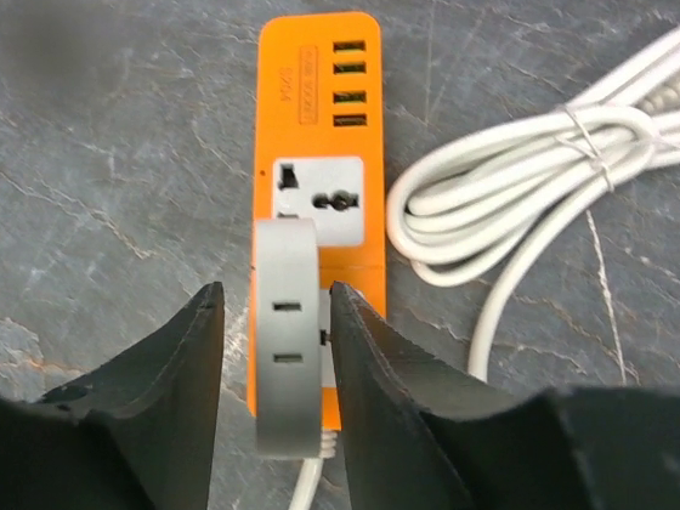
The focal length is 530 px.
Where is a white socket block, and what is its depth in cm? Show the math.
Location: (318, 182)
Opposite edges: (273, 201), (363, 201)
Apparent size = 363 - 273 = 90 px
Actual size ≈ 3.3 cm
Distance from the camera = focal length · actual size / apparent size = 530 · 3.3 / 90 = 19.4 cm
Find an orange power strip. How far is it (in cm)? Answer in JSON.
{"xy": [318, 56], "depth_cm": 20.6}
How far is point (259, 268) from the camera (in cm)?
13.9
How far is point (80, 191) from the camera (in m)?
0.241
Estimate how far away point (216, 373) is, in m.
0.127
